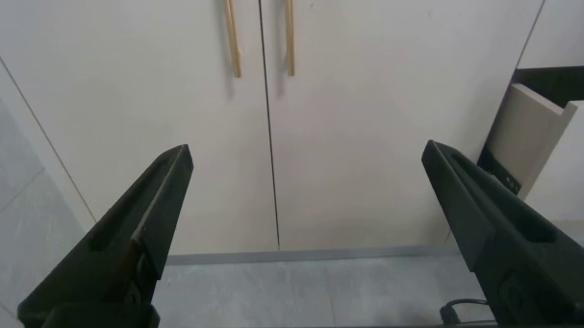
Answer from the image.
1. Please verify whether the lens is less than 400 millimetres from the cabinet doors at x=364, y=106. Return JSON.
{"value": false}
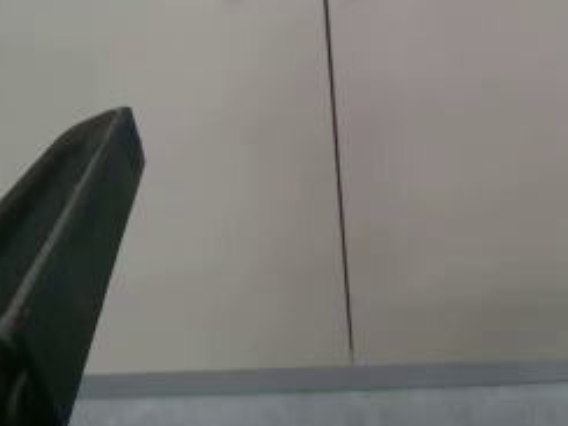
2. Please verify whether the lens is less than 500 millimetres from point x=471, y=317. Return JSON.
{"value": false}
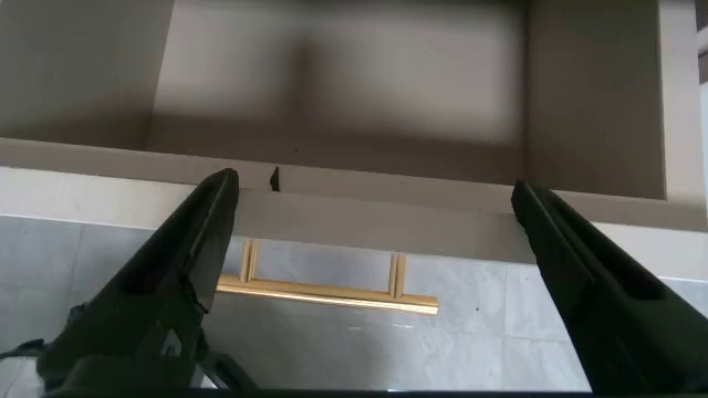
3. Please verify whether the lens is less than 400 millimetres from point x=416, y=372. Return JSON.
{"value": false}
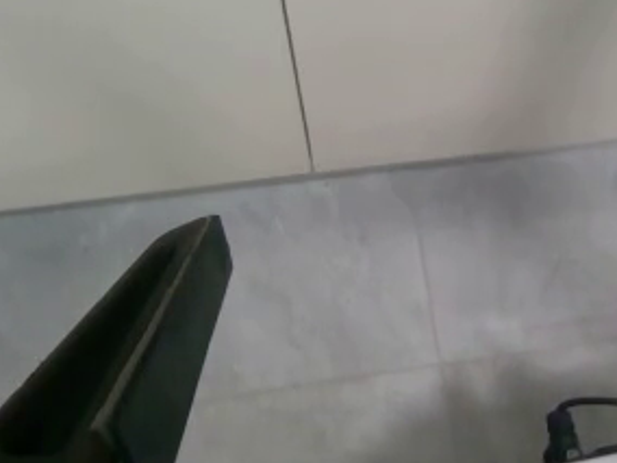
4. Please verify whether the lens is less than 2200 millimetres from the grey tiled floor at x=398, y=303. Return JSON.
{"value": true}
